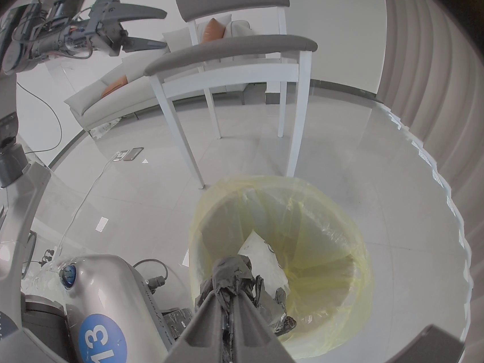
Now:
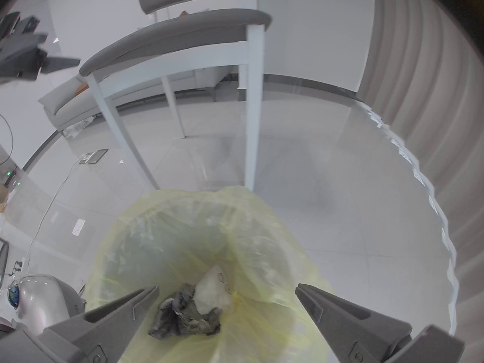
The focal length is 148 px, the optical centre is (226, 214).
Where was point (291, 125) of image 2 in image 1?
[318, 127]
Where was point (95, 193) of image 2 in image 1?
[135, 187]
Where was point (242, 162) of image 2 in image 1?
[277, 162]
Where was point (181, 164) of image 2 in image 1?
[221, 162]
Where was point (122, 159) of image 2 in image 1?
[160, 157]
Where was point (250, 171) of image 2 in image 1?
[290, 169]
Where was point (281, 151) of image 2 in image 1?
[311, 152]
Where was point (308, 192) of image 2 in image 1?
[338, 189]
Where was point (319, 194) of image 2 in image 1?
[347, 191]
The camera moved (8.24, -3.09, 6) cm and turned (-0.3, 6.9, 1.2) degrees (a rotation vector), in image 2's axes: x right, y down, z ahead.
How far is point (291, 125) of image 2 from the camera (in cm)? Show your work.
Same point in image 1: (318, 127)
Lens distortion: too large to triangulate
Depth by eye ≈ 70.9 cm
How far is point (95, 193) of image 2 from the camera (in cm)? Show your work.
Same point in image 1: (135, 187)
Lens distortion: too large to triangulate
Depth by eye ≈ 56.6 cm
